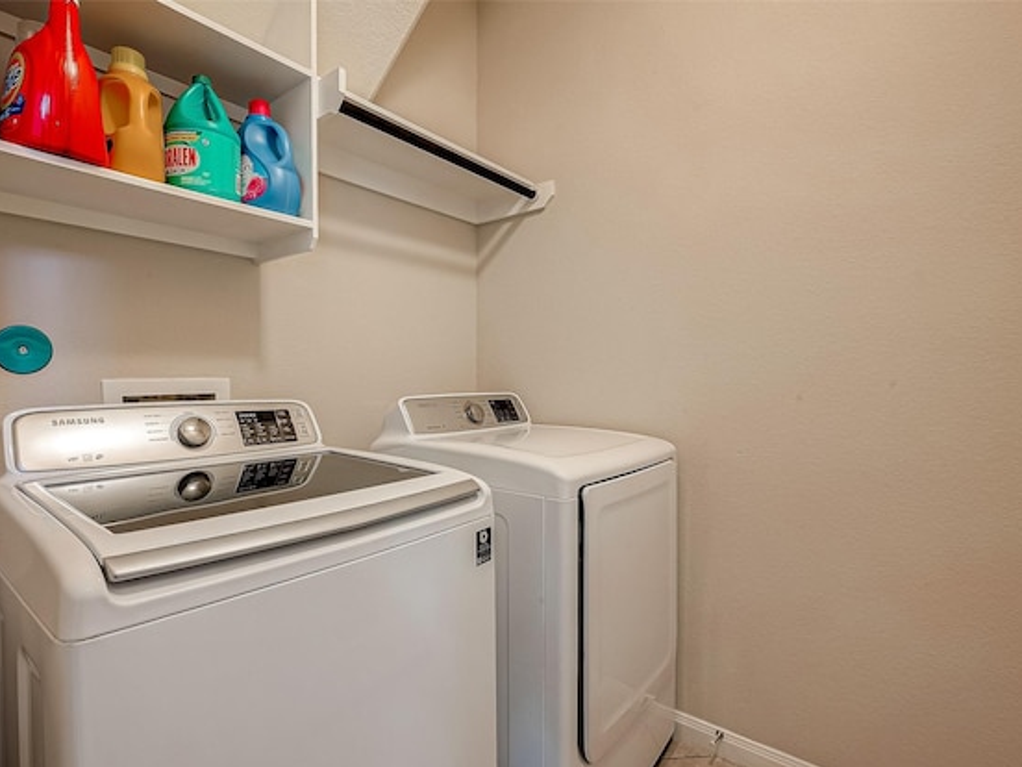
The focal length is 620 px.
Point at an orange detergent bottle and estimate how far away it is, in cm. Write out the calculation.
Location: (132, 117)
Opposite edges: (121, 47), (143, 176)
Size in pixels = √((143 − 121)² + (176 − 47)²) = 131 px
Real size ≈ 25.7 cm
Distance from the camera = focal length × real size / size in pixels = 620 × 25.7 / 131 = 121.6 cm
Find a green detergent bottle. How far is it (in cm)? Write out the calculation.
Location: (202, 143)
Opposite edges: (191, 78), (217, 197)
Size in pixels = √((217 − 191)² + (197 − 78)²) = 122 px
Real size ≈ 25.3 cm
Distance from the camera = focal length × real size / size in pixels = 620 × 25.3 / 122 = 128.6 cm
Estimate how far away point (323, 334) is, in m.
1.810
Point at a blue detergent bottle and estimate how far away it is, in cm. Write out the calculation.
Location: (267, 163)
Opposite edges: (254, 99), (282, 212)
Size in pixels = √((282 − 254)² + (212 − 99)²) = 116 px
Real size ≈ 26.4 cm
Distance from the camera = focal length × real size / size in pixels = 620 × 26.4 / 116 = 141.1 cm
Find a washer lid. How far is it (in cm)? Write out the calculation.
Location: (236, 506)
Opposite edges: (32, 499), (476, 484)
Size in pixels = √((476 − 32)² + (499 − 484)²) = 444 px
Real size ≈ 70.9 cm
Distance from the camera = focal length × real size / size in pixels = 620 × 70.9 / 444 = 99.0 cm
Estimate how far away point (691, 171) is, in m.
1.780
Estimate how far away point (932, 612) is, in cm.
144.8
